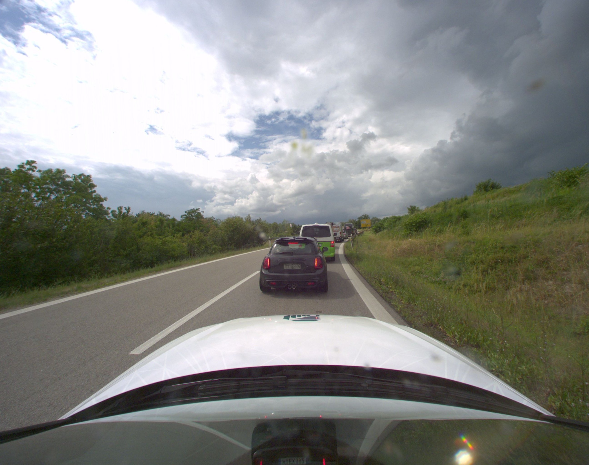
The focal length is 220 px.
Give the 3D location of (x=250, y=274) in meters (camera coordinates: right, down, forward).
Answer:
(-1.77, 1.58, 8.06)

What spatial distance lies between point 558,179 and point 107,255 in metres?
31.8

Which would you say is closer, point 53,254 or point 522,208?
point 53,254

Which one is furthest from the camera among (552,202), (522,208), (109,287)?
(522,208)

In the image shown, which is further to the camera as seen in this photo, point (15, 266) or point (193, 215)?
point (193, 215)

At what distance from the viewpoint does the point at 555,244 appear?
20.3ft

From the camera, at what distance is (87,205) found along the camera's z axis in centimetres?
1653

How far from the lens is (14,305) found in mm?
4864

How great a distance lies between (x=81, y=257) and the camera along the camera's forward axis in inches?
475

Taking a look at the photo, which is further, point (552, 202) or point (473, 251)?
point (552, 202)

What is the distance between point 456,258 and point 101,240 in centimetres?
1887

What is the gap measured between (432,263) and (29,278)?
54.6 feet

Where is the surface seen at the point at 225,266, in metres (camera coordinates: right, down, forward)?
(-3.38, 1.63, 10.17)

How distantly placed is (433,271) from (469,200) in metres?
27.6

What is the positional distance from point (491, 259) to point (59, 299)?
40.7 ft

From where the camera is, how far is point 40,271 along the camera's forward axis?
926cm

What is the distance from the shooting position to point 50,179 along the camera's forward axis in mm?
15259

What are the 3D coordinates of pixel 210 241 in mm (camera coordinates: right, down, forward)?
(-9732, 1165, 24390)

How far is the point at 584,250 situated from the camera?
17.6ft

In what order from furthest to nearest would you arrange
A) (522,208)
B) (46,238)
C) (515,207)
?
(515,207), (522,208), (46,238)

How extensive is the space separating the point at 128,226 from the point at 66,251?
516cm

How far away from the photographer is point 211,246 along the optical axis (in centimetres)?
2277

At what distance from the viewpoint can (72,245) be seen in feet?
34.8
